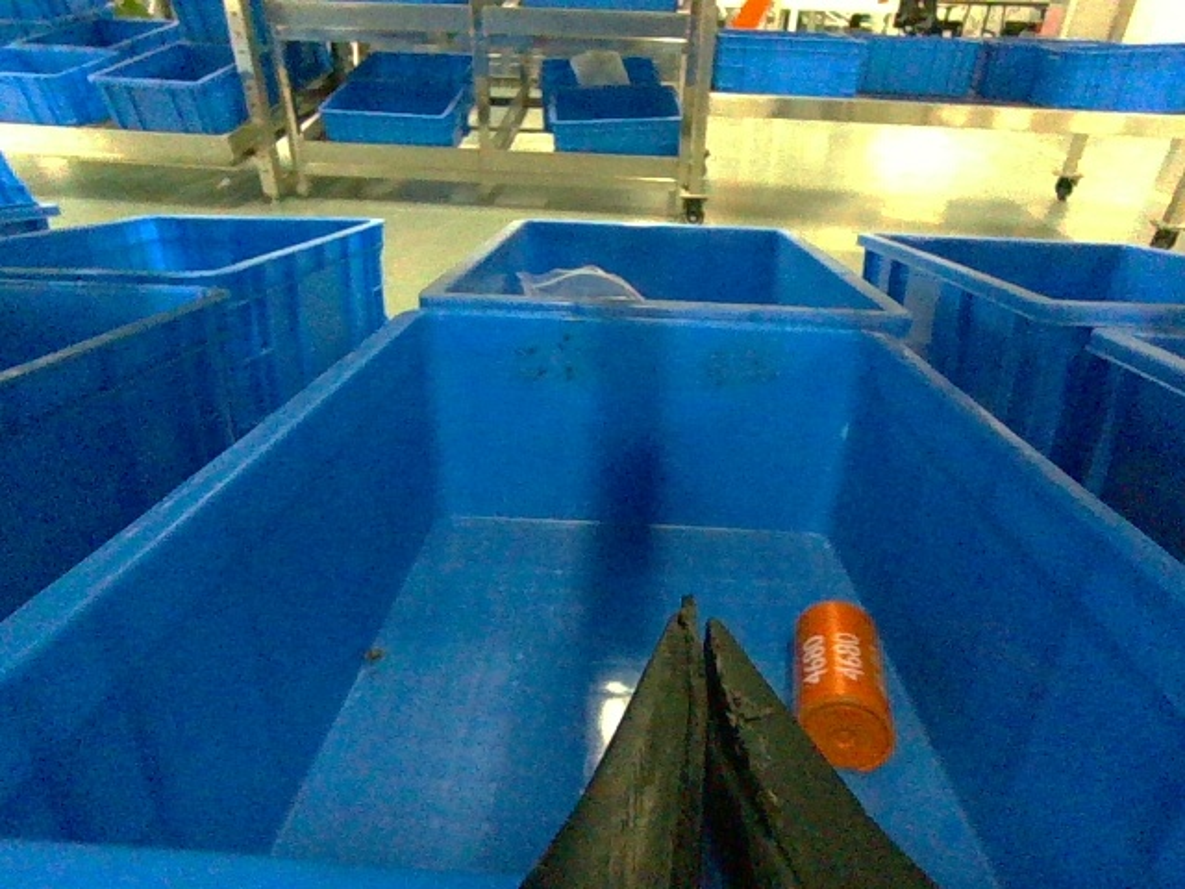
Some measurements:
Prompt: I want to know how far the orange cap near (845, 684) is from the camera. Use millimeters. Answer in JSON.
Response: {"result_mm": 347}

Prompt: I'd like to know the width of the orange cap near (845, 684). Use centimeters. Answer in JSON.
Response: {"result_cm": 4}

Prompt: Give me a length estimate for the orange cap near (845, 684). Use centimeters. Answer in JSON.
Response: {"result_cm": 9}

